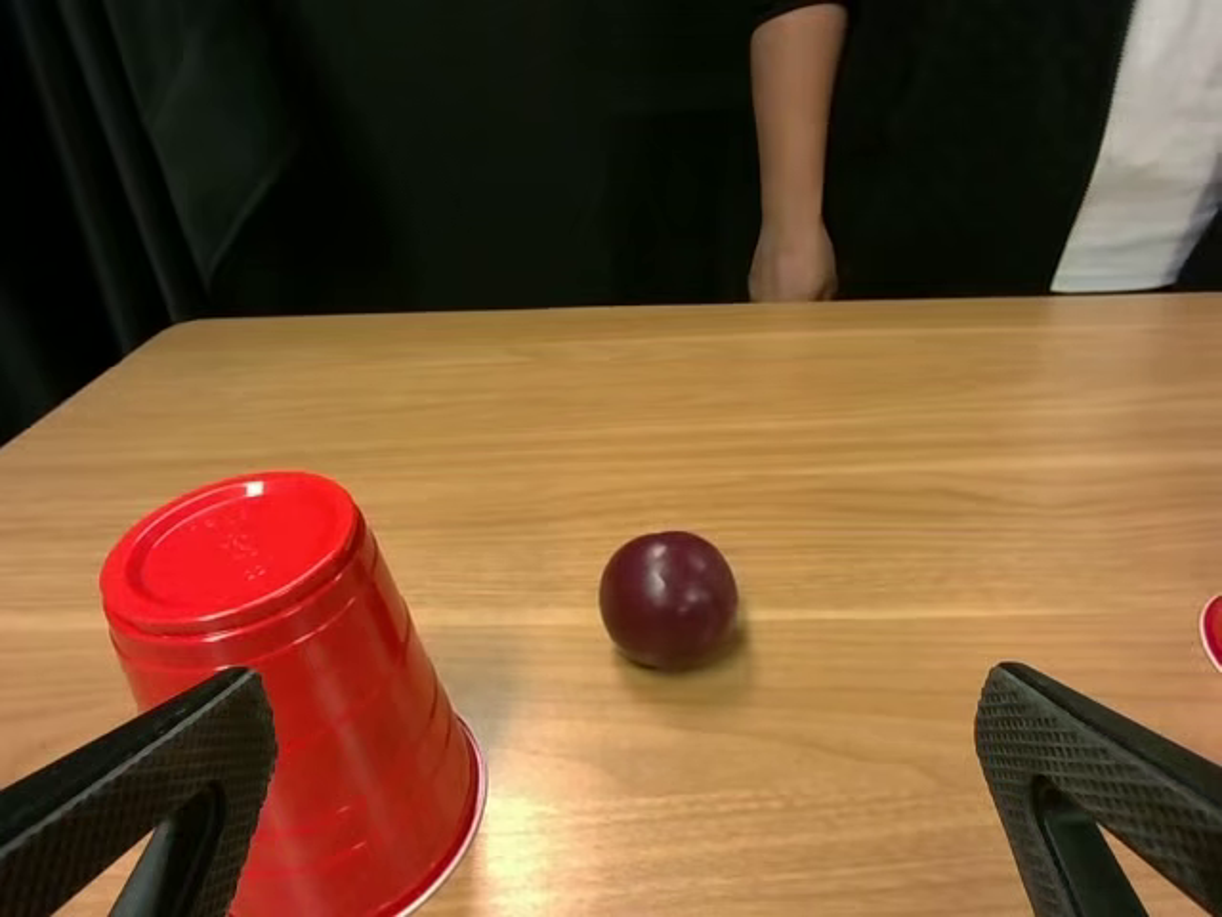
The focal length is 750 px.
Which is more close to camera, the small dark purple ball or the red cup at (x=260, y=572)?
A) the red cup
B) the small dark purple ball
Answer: A)
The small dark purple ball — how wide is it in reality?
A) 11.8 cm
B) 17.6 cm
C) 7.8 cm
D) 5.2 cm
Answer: D)
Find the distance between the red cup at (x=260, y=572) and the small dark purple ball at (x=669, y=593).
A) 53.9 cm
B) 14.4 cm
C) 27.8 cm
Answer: B)
